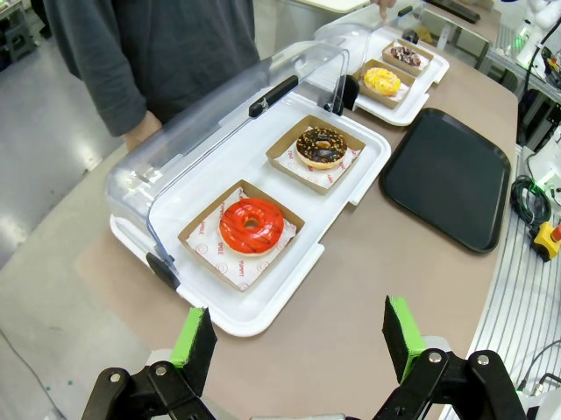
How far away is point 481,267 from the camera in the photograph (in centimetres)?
48.6

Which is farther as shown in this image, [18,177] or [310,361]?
[18,177]

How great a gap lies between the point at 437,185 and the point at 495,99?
526 millimetres

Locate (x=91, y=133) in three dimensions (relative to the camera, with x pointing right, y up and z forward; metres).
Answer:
(-1.239, 0.535, 1.786)

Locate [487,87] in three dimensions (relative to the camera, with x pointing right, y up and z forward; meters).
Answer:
(0.679, 0.415, 0.825)

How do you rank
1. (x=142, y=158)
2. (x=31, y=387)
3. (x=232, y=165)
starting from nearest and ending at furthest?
(x=142, y=158)
(x=232, y=165)
(x=31, y=387)

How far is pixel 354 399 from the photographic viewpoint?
37.2cm

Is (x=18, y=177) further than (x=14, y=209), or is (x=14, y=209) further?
(x=18, y=177)

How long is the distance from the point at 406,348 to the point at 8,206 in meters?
2.168

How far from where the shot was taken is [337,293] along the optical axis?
45.4 centimetres

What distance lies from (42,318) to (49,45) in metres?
3.096

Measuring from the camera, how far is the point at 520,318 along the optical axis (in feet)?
1.873

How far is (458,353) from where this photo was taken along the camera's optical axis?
0.405 meters

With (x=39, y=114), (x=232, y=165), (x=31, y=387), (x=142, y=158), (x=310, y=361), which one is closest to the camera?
(x=142, y=158)

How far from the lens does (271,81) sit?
413 mm

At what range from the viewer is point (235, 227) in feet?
1.496

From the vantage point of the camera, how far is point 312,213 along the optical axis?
20.08 inches

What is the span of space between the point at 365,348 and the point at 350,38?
0.534 meters

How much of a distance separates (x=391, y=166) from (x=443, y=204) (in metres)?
0.127

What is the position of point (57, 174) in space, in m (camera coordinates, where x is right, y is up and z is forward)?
(-1.353, 0.244, 1.589)

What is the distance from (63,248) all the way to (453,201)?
5.356 feet

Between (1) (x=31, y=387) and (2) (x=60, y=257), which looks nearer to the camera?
(1) (x=31, y=387)

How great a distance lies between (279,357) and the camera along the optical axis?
40.1 centimetres
